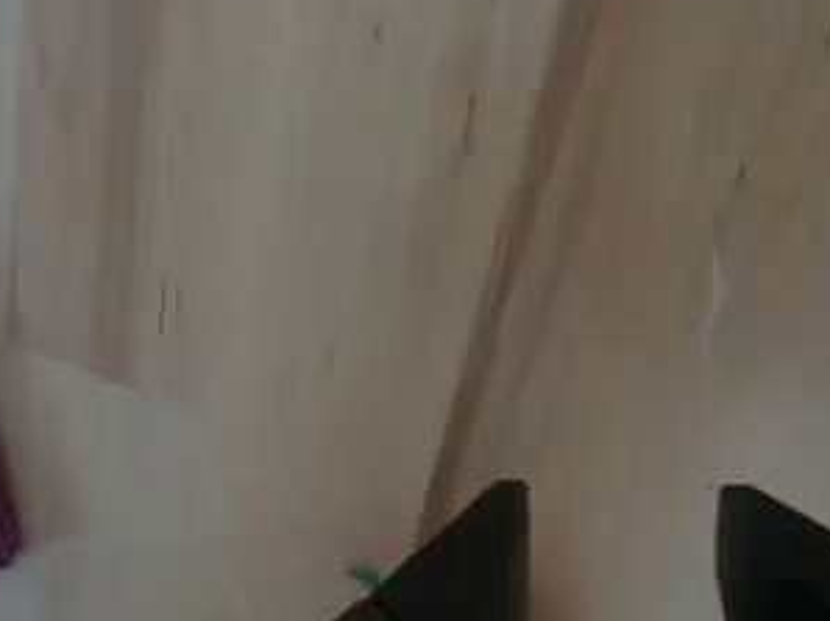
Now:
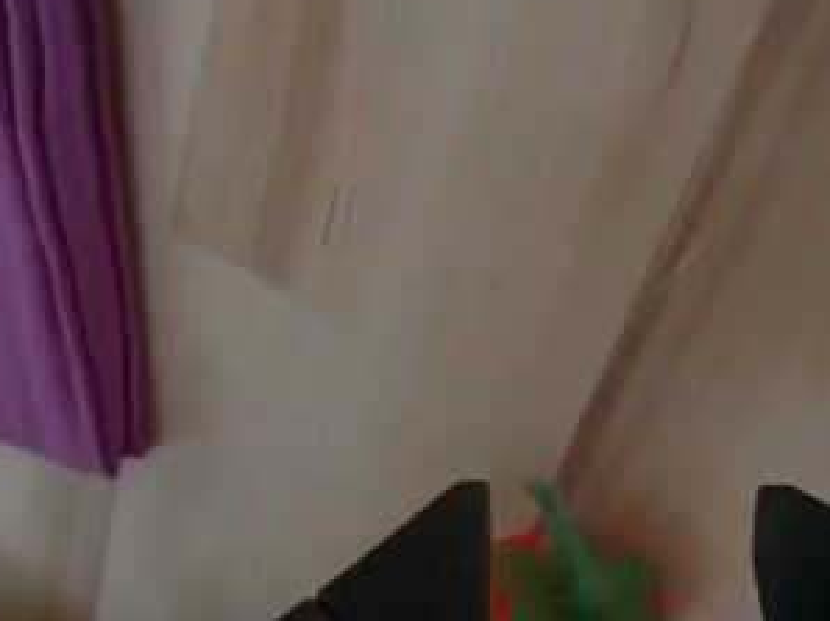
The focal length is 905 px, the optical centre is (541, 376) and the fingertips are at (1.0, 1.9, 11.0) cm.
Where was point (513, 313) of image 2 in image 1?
[352, 385]
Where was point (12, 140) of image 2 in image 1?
out of view
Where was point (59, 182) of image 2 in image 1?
out of view
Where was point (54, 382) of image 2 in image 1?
out of view
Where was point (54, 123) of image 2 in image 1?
out of view
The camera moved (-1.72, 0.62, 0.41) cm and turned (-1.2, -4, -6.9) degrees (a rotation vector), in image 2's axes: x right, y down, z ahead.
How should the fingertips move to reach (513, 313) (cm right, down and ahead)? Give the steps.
Match in image 1: (352, 385)
Lens distortion: small
Without the rotation = (352, 385) rotated by (1.2, 4, 6.9) degrees = (418, 347)
Shift in x = 418 - 513 = -95 px
Pixels from centre = 418 - 541 = -123 px
Depth = (focal length × move right - pixels from centre × move ahead) / shift = (905 × (-1.72) - (-123) × 0.41) / (-95) = (-1556.6 - (-50.43)) / (-95) = -1506.17 / (-95) = 15.9 cm
Right of the camera = (x - centre x) × depth / focal length = (513 - 541) × 15.9 / 905 = -0.5 cm
Down from the camera = (y - centre y) × depth / focal length = (313 - 376) × 15.9 / 905 = -1.1 cm
Offset = (right, down, depth) - fingertips = (-0.5, -1.1, 15.9) - (1.0, 1.9, 11.0) = (-1.5, -3.0, 4.9) cm
Between the fingers? no
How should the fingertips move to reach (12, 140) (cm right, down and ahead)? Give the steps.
Match in image 1: out of view, so can't triangulate
Estimated depth ≈ 17.1 cm
Right of the camera = (x - centre x) × depth / focal length = (12 - 541) × 17.1 / 905 = -10.0 cm
Down from the camera = (y - centre y) × depth / focal length = (140 - 376) × 17.1 / 905 = -4.5 cm
Offset = (right, down, depth) - fingertips = (-10.0, -4.5, 17.1) - (1.0, 1.9, 11.0) = (-11.0, -6.4, 6.1) cm
Between the fingers? no
